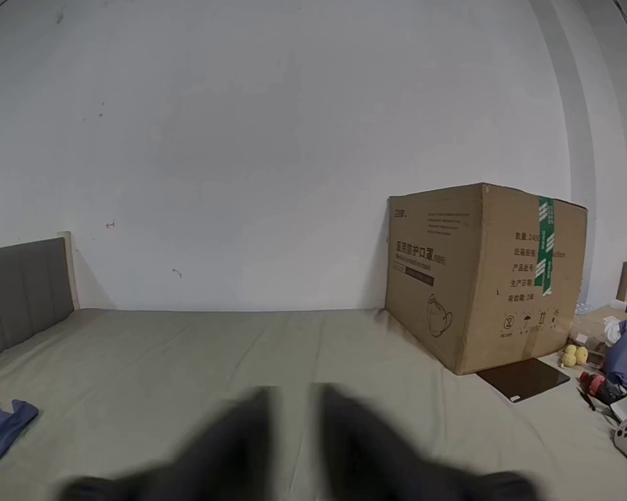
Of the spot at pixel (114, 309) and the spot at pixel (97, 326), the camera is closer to the spot at pixel (97, 326).
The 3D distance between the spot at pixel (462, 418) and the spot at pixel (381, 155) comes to 100.2 cm.
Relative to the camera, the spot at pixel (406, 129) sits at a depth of 110.3 cm.
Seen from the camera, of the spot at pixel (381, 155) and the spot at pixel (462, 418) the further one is the spot at pixel (381, 155).
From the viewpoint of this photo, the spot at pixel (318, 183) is 110.7 cm away.
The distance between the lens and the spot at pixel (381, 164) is 111.9 cm.
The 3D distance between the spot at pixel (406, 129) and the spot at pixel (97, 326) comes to 152.1 cm.
